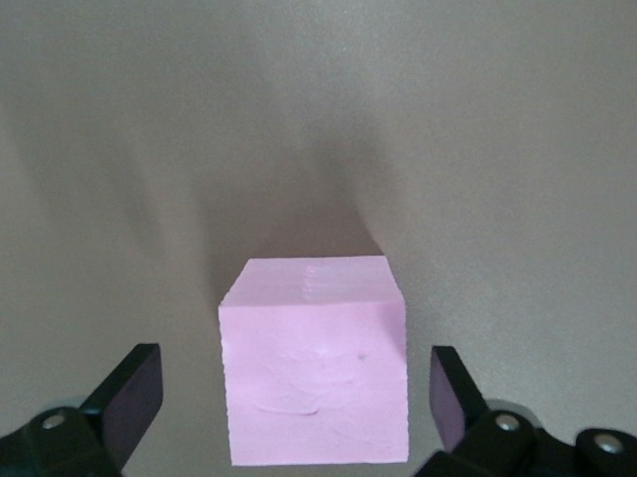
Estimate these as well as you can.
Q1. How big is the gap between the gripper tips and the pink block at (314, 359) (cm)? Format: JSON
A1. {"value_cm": 1.5}

